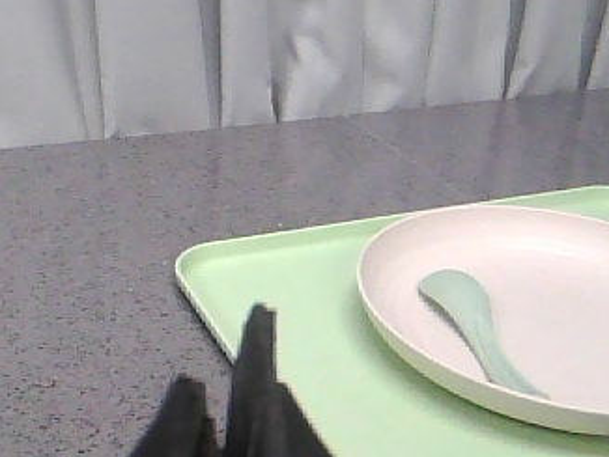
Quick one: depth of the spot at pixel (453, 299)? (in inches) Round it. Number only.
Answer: 21
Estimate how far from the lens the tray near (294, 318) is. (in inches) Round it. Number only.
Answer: 21
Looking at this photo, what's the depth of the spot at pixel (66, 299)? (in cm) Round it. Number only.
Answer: 54
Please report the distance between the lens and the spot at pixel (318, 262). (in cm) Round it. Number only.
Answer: 60
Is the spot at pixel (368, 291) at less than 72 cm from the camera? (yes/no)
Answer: yes
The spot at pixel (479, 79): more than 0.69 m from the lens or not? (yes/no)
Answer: yes
